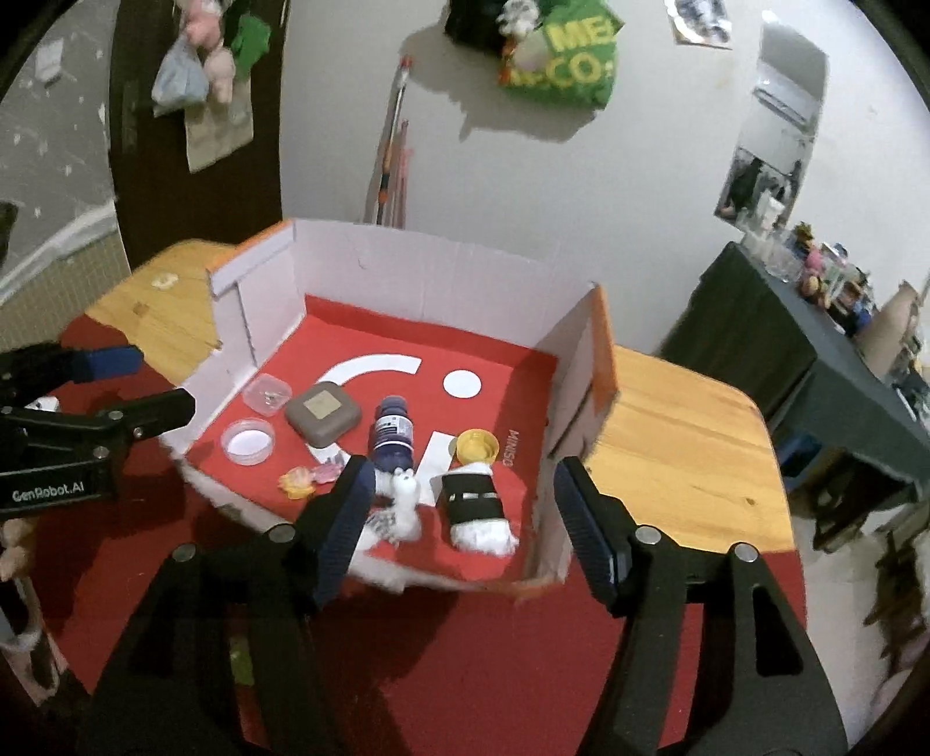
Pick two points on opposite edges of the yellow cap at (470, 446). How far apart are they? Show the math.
True size ≈ 3.2 cm
Endpoints: (455, 447), (498, 446)
Size in pixels = √((498 - 455)² + (447 - 446)²) = 43 px
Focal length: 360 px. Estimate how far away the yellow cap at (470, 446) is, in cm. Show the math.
Depth = focal length · true size / size in pixels = 360 · 3.2 / 43 = 26.8 cm
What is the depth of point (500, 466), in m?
0.261
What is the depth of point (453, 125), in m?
1.034
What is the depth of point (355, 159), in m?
1.211
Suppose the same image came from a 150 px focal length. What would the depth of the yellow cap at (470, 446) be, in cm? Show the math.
Depth = focal length · true size / size in pixels = 150 · 3.2 / 43 = 11.2 cm
